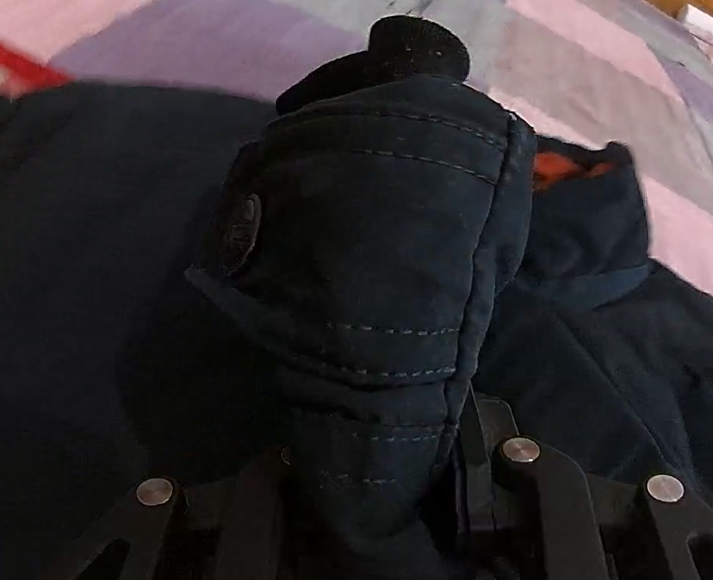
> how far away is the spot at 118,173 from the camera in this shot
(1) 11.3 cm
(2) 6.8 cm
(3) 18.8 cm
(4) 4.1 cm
(3) 18.8 cm
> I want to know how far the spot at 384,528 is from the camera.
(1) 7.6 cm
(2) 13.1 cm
(1) 7.6 cm
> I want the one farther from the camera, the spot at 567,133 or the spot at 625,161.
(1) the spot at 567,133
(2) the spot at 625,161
(1) the spot at 567,133
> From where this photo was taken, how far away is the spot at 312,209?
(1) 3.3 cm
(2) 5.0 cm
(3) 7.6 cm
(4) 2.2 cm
(3) 7.6 cm
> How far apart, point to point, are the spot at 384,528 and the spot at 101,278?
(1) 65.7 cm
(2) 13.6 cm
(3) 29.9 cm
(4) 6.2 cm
(2) 13.6 cm
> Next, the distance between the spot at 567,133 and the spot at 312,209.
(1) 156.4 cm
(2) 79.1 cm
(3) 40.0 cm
(3) 40.0 cm
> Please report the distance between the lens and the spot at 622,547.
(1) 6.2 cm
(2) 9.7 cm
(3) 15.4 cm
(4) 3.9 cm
(1) 6.2 cm
